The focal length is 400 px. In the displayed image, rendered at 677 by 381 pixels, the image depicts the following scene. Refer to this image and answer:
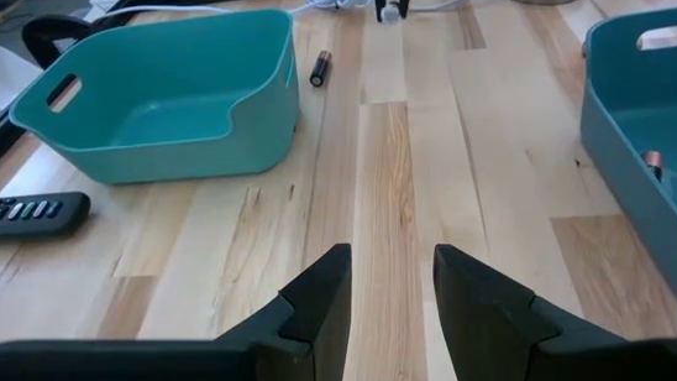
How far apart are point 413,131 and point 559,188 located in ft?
0.395

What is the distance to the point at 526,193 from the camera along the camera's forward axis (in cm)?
26.9

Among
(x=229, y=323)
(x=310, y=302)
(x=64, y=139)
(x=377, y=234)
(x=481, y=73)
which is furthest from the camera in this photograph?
(x=481, y=73)

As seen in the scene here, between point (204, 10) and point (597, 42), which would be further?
point (204, 10)

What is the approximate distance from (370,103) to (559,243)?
7.97 inches

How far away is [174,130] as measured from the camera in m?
0.389

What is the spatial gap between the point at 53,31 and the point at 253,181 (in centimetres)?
41.7

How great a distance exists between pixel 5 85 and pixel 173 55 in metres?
1.976

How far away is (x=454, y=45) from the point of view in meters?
0.417

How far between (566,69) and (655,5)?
164mm

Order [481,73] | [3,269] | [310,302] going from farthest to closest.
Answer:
[481,73] → [3,269] → [310,302]

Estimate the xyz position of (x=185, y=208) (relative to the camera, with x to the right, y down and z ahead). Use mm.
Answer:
(-118, 14, 315)

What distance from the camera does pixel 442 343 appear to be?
21.2cm

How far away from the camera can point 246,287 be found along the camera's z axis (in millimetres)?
257

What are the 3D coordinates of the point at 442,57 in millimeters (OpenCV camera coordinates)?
(106, -135, 403)

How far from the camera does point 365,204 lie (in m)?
0.288

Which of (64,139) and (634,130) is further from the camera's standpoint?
(64,139)

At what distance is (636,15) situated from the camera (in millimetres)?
255

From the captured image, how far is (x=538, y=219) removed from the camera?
25.4 cm

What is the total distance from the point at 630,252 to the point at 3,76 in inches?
93.37

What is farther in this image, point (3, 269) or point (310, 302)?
point (3, 269)

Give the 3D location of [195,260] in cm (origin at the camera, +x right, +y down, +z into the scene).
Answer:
(-9.8, 4.8, 27.9)

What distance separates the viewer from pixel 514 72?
36.7cm
